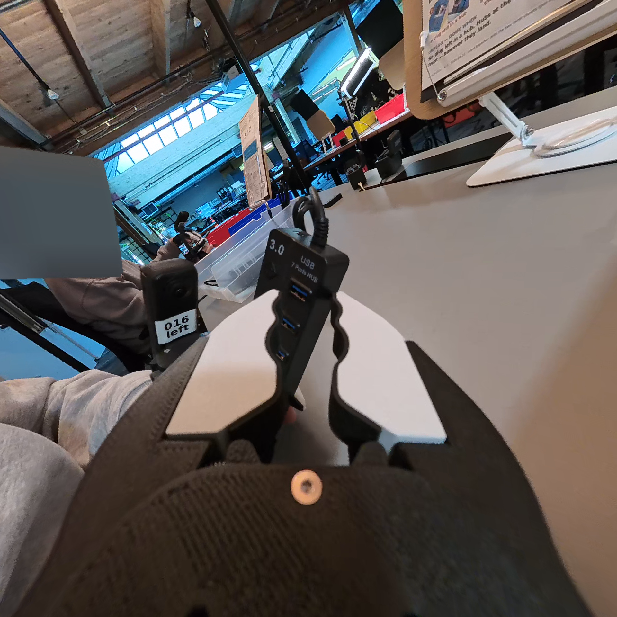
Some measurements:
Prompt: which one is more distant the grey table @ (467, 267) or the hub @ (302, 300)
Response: The grey table, by depth.

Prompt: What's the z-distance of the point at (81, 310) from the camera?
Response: It's 36.1 inches away.

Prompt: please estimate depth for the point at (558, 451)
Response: Approximately 5.4 inches.

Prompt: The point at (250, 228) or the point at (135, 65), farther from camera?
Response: Looks like the point at (135, 65).

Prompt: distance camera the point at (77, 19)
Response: Somewhere near 124.2 inches.

